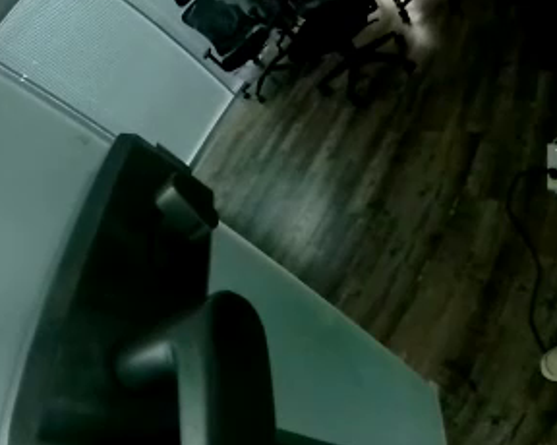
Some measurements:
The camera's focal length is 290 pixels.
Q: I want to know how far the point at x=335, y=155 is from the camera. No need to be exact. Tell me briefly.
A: Its depth is about 163 cm.
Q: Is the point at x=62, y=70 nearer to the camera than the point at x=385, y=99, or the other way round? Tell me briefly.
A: Pretty sure it's the point at x=385, y=99.
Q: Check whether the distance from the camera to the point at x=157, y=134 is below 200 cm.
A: no
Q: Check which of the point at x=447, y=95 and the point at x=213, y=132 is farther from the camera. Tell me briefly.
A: The point at x=213, y=132.
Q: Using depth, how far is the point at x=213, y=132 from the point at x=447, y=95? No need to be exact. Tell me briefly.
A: Straight line: 215 cm.
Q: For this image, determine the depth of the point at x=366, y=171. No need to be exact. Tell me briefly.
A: That's 144 cm.
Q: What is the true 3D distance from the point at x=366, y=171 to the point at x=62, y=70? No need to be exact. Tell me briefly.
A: Around 249 cm, point to point.
